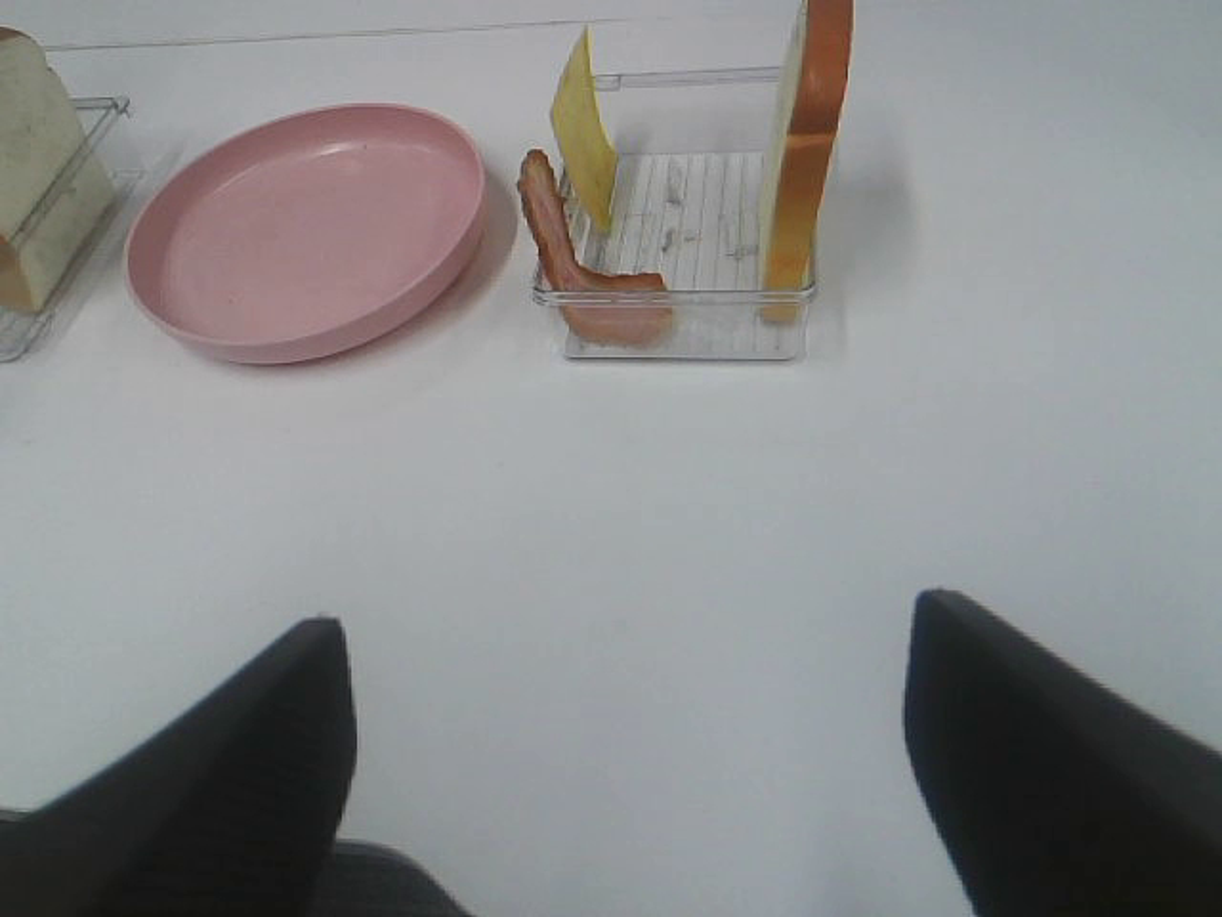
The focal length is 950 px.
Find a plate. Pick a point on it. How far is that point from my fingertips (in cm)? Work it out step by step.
Where the fingertips would meet: pixel (650, 746), depth ≈ 11.6 cm
Plate: pixel (329, 220), depth ≈ 57.2 cm
Forward = object depth - fingertip depth = 57.2 - 11.6 = 45.6 cm
Right of the fingertips ≈ -17.2 cm
Down from the fingertips ≈ -16.0 cm
Straight-line distance = sqrt(forward^2 + right^2 + down^2) = sqrt(45.6^2 + (-17.2)^2 + (-16.0)^2) = 51.3 cm
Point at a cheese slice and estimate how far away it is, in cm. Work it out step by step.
Pixel: (587, 151)
Opposite edges: (567, 61), (604, 233)
Apparent size = sqrt((604 - 567)^2 + (233 - 61)^2) = 176 px
True size ≈ 9.2 cm
Distance = focal length * true size / apparent size = 950 * 9.2 / 176 = 49.7 cm
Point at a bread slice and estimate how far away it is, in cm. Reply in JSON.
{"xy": [41, 125], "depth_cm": 54.6}
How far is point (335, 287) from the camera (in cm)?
53.4
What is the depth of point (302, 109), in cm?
66.9
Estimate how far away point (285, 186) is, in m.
0.600
